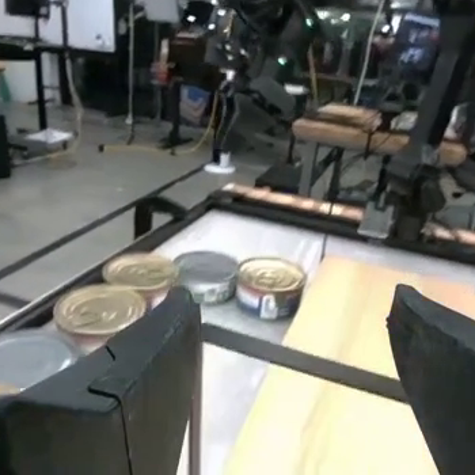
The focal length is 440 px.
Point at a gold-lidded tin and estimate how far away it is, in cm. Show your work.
Position in the image: (270, 277)
Edges: (236, 289), (303, 289)
Size in pixels = 303 − 236 = 67 px
Actual size ≈ 8.1 cm
Depth = focal length × actual size / size in pixels = 440 × 8.1 / 67 = 53.2 cm
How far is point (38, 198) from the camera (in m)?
3.62
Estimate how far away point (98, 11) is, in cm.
471.0
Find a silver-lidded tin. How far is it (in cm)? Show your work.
Position in the image: (208, 269)
Edges: (179, 278), (235, 278)
Size in pixels = 235 − 179 = 56 px
Actual size ≈ 7.0 cm
Depth = focal length × actual size / size in pixels = 440 × 7.0 / 56 = 55.0 cm
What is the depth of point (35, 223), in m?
3.15
